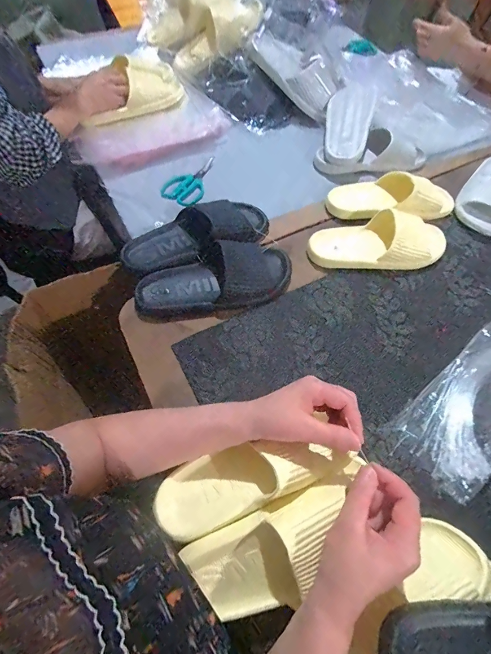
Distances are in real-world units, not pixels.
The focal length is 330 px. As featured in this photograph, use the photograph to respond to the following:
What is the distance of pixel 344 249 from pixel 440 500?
433 mm

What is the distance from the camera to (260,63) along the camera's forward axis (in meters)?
0.77

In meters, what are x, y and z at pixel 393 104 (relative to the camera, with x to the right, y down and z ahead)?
(0.346, -0.523, 0.783)

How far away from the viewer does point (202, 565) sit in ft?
1.16

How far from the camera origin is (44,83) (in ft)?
2.59

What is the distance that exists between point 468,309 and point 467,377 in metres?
0.14

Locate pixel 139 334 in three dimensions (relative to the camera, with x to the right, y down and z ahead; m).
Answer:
(-0.176, 0.013, 0.555)

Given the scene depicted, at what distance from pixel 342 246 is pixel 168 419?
458mm

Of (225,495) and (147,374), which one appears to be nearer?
(225,495)

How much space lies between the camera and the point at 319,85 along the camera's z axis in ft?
2.64

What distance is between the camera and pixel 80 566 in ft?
0.72

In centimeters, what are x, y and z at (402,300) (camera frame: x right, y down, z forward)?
(28.5, -4.8, 60.5)

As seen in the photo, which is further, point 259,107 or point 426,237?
point 259,107

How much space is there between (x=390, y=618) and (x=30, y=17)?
1720 mm

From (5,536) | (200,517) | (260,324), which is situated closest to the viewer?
(5,536)

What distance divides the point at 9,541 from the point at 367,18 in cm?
221.0

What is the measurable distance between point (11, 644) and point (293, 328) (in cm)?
47.1

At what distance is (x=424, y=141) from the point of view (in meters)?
0.77

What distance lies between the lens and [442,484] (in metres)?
0.45

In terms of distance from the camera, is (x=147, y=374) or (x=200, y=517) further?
(x=147, y=374)

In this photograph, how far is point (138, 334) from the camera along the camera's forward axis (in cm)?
55.5

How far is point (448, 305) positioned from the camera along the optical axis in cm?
59.7

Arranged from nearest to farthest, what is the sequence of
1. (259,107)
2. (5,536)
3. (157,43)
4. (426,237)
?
(5,536)
(426,237)
(259,107)
(157,43)
